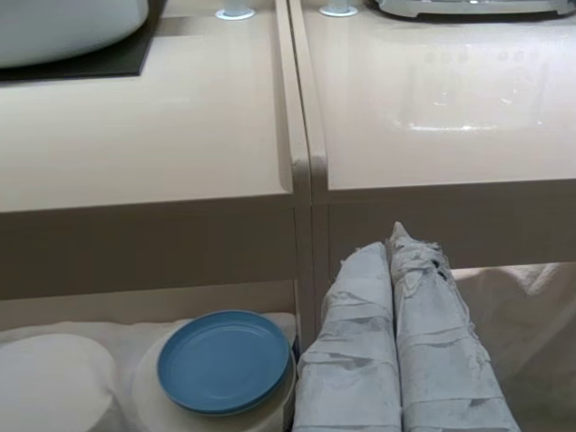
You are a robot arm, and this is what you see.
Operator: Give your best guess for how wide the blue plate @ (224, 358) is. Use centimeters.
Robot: 19.1 centimeters
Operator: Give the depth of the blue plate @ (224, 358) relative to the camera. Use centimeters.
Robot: 87.6 centimeters
